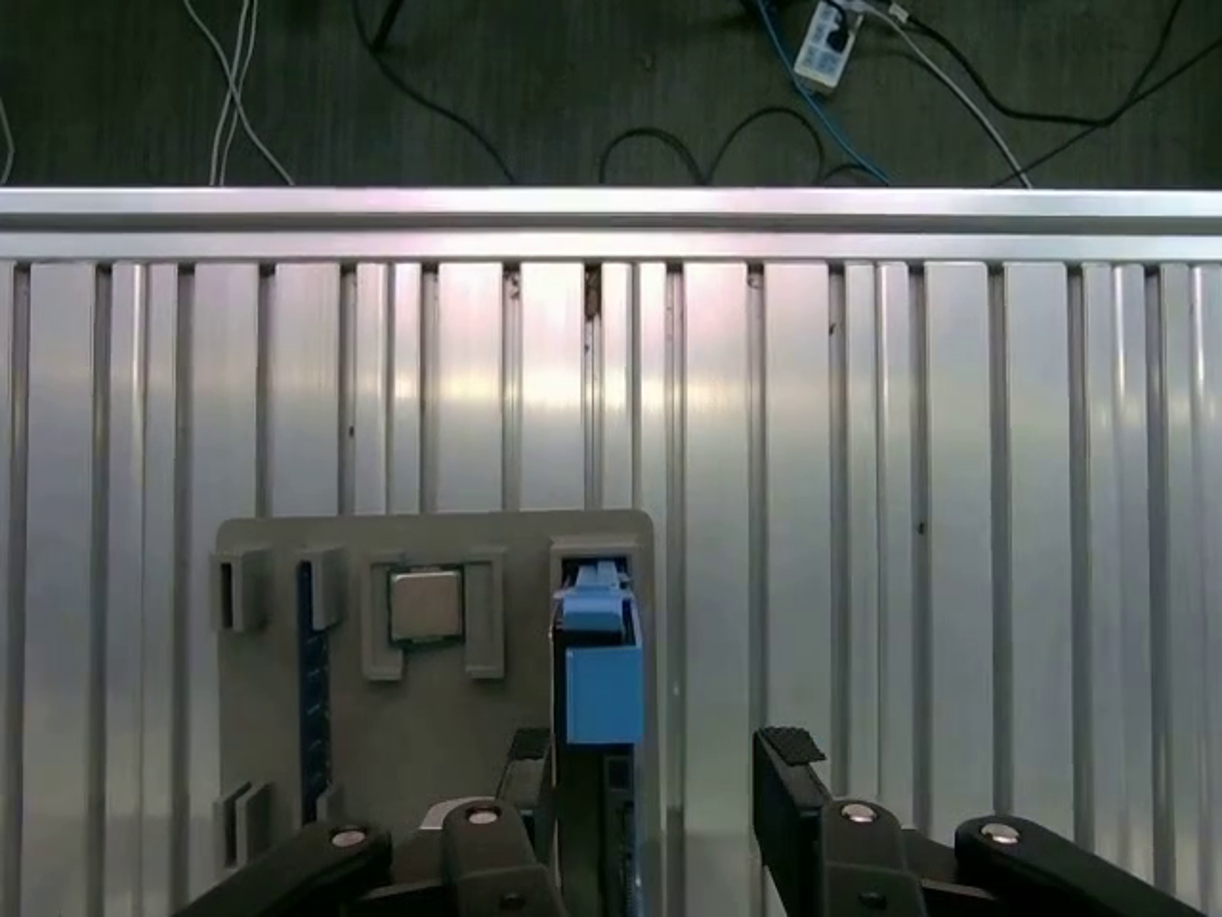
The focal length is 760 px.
<question>Tell me which of the disk and the chip is more distant from the lens.</question>
<answer>Between the disk and the chip, the more distant from the lens is the chip.</answer>
<question>narrower than 0.051 m, the chip? Write 1 for yes and 0 for no.</question>
<answer>1</answer>
